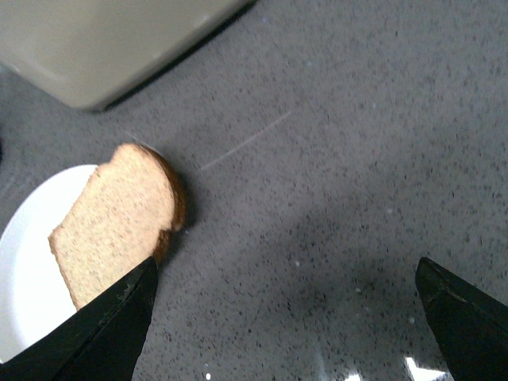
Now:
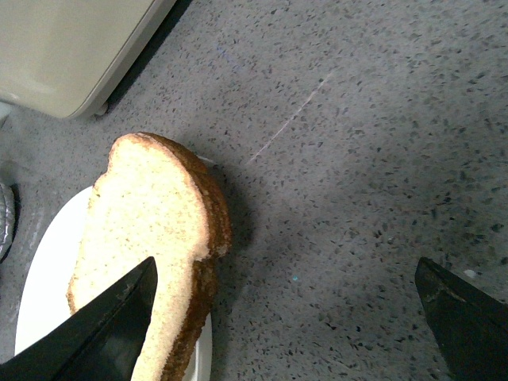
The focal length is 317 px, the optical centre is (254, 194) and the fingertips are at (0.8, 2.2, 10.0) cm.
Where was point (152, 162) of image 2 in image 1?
[144, 166]
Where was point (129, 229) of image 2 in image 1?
[118, 202]
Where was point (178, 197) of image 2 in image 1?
[158, 191]
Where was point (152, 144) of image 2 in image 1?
[148, 155]
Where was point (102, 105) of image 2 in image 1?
[104, 105]
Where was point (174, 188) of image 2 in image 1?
[156, 186]
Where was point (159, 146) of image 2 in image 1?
[152, 158]
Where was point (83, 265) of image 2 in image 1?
[71, 219]
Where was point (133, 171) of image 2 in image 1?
[129, 167]
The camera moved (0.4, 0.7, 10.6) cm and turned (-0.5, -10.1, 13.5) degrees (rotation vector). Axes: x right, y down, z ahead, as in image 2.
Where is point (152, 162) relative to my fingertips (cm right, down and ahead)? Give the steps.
In image 1: (144, 166)
Lens distortion: small
Without the rotation = (144, 166) rotated by (0.5, 10.1, -13.5) degrees = (199, 183)
Shift in x = 199 - 152 = 47 px
Pixels from centre = 199 - 254 = -55 px
Depth = (focal length * move right - pixels from centre * move ahead) / shift = (317 * 0.4 - (-55) * 10.6) / 47 = (126.8 - (-583)) / 47 = 709.8 / 47 = 15.1 cm
Right of the camera = (x - centre x) * depth / focal length = (152 - 254) * 15.1 / 317 = -4.9 cm
Down from the camera = (y - centre y) * depth / focal length = (162 - 194) * 15.1 / 317 = -1.5 cm
From the fingertips = (right, down, depth) - fingertips = (-4.9, -1.5, 15.1) - (0.8, 2.2, 10.0) = (-5.7, -3.7, 5.1) cm
If I closed now, would that point be between the fingertips? no
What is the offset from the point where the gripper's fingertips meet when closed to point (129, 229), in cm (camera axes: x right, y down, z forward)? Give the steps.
In image 1: (118, 202)
Lens distortion: small
Without the rotation = (118, 202) rotated by (0.5, 10.1, -13.5) degrees = (185, 222)
Shift in x = 185 - 129 = 56 px
Pixels from centre = 185 - 254 = -69 px
Depth = (focal length * move right - pixels from centre * move ahead) / shift = (317 * 0.4 - (-69) * 10.6) / 56 = (126.8 - (-731.4)) / 56 = 858.2 / 56 = 15.3 cm
Right of the camera = (x - centre x) * depth / focal length = (129 - 254) * 15.3 / 317 = -6.0 cm
Down from the camera = (y - centre y) * depth / focal length = (229 - 194) * 15.3 / 317 = 1.7 cm
From the fingertips = (right, down, depth) - fingertips = (-6.0, 1.7, 15.3) - (0.8, 2.2, 10.0) = (-6.8, -0.5, 5.3) cm
If I closed now, would that point be between the fingertips? no
